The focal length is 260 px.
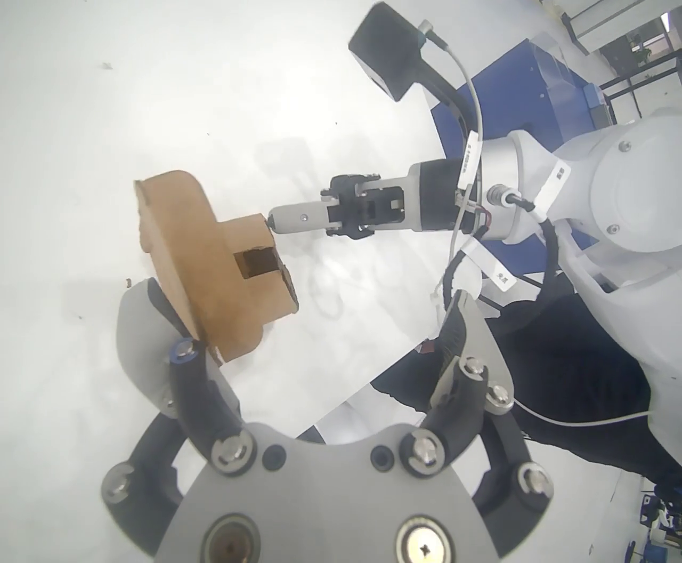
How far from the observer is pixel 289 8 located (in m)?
0.329

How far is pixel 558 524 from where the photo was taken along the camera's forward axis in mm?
1969

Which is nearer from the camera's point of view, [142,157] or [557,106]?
[142,157]

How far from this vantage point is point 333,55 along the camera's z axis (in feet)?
1.176

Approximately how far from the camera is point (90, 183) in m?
0.208

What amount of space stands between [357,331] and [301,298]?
0.089 metres

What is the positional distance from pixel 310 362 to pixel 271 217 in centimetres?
17.4

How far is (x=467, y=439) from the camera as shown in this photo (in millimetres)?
64

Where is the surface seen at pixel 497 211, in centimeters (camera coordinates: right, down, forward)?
(10.9, -4.6, 16.4)

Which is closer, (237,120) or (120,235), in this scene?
(120,235)

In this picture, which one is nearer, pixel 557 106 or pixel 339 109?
pixel 339 109

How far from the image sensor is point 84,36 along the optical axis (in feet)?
0.688

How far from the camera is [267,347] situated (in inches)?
10.63

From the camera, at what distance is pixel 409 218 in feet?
0.629

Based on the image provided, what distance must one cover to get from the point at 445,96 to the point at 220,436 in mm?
214

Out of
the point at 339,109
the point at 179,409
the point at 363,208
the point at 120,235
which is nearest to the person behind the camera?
the point at 179,409

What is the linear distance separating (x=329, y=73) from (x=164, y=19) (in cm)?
20.7

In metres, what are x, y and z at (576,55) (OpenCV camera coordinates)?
(4.118, -3.782, 3.696)

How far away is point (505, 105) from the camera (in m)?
0.436

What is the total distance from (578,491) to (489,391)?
3.772 metres

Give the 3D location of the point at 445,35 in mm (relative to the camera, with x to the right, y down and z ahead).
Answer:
(865, -1854, 1794)

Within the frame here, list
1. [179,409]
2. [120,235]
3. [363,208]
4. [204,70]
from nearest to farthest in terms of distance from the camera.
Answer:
[179,409] → [363,208] → [120,235] → [204,70]

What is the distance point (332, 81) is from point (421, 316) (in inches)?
14.44
